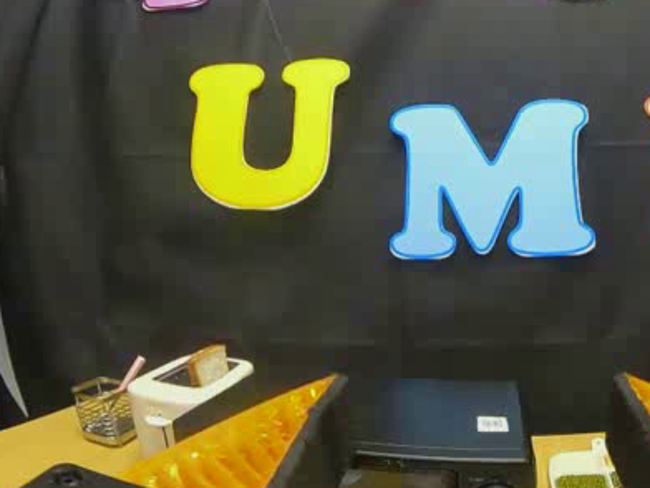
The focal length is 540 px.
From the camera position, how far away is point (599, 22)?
85.8 cm

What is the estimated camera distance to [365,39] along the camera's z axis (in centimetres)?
97.4

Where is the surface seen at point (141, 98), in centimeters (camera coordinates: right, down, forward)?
(-40.5, -32.5, 107.3)

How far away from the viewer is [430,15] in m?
0.946

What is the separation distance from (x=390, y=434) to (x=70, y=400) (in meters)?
0.888

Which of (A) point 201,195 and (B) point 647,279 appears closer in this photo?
(B) point 647,279

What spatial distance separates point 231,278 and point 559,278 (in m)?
0.583

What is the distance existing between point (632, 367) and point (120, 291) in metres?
0.978

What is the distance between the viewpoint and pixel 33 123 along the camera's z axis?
1.135 meters

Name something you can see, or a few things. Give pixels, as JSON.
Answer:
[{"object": "wire cup holder", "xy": [103, 407]}]

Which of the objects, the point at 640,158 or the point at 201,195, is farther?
the point at 201,195

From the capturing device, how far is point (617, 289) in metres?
0.832

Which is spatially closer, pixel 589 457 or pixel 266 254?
pixel 589 457

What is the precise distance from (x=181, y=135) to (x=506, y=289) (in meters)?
0.698

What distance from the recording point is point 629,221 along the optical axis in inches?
32.73

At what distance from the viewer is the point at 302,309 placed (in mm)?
964

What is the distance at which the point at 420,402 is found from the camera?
0.548m

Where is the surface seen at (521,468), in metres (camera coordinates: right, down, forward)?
(0.144, 0.218, 0.393)
